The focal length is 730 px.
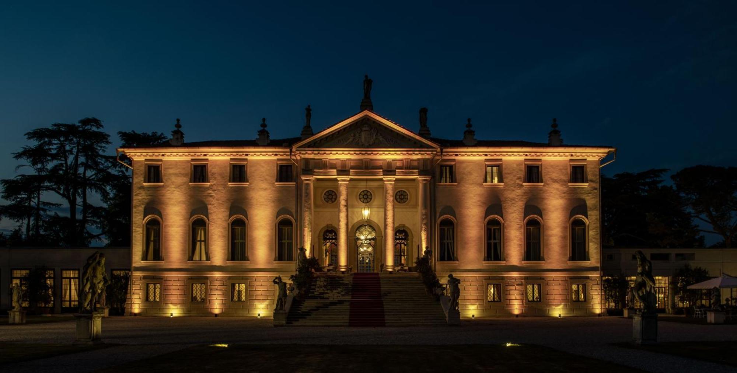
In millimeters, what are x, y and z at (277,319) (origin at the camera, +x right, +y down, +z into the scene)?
(-4114, 5976, 32812)

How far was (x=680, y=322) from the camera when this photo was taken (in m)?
35.2

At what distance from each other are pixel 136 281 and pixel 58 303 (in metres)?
5.08

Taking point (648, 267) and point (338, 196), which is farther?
point (338, 196)

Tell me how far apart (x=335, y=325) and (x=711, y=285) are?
64.9 ft

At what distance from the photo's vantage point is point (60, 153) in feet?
189

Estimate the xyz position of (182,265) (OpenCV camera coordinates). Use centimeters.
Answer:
(-1072, 453, 4188)

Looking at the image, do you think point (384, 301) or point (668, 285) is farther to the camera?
point (668, 285)

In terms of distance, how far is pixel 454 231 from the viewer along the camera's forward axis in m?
42.1

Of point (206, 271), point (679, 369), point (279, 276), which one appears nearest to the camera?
point (679, 369)

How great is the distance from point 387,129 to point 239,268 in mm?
11604

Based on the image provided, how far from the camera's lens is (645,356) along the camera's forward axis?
67.4 feet

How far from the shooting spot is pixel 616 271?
142 ft

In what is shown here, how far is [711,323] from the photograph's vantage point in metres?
34.5

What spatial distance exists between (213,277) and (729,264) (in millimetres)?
30548

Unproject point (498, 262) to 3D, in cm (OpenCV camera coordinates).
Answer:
(748, 437, 4178)

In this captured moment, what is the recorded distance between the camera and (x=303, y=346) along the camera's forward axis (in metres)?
23.3

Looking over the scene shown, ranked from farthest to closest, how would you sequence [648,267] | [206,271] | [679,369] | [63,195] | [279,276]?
1. [63,195]
2. [206,271]
3. [279,276]
4. [648,267]
5. [679,369]

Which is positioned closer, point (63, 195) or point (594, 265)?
point (594, 265)

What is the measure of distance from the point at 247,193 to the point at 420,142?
410 inches

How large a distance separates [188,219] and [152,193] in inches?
104

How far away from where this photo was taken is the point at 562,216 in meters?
42.2

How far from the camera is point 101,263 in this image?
25.2 metres
